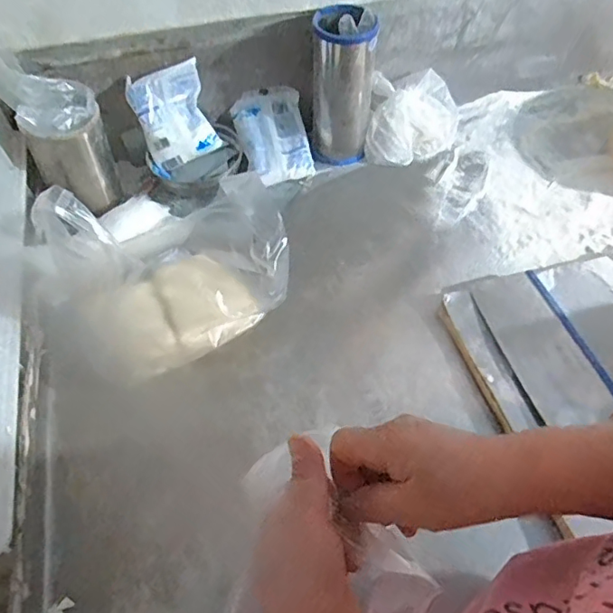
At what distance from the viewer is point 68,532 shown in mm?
521

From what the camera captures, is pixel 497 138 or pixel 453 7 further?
pixel 497 138

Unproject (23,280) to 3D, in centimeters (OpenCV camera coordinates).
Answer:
(-33.7, -3.1, 63.8)

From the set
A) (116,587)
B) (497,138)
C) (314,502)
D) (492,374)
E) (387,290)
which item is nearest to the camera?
(314,502)

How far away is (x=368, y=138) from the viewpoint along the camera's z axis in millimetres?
889

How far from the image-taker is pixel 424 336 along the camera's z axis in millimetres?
685

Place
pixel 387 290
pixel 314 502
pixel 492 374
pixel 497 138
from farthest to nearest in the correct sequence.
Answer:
pixel 497 138
pixel 387 290
pixel 492 374
pixel 314 502

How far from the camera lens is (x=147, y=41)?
0.747 metres

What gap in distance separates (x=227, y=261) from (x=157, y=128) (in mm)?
255

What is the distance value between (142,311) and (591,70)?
1.005 metres

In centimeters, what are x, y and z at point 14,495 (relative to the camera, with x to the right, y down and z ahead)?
(-27.1, 17.6, 49.7)

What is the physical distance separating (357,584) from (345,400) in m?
0.311

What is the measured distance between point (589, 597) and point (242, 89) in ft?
2.602

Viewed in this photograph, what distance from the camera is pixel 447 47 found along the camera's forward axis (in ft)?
2.982

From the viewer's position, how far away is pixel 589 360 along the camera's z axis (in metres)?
0.641

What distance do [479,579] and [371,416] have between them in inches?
7.59

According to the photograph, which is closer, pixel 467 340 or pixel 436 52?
pixel 467 340

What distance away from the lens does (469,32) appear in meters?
0.900

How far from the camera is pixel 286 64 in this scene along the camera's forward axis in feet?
2.696

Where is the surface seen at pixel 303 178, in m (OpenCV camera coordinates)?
(-0.005, -0.202, 0.852)

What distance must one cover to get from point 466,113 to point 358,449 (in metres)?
0.833

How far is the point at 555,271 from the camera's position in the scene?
73.9 cm

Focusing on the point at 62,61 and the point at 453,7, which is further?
the point at 453,7
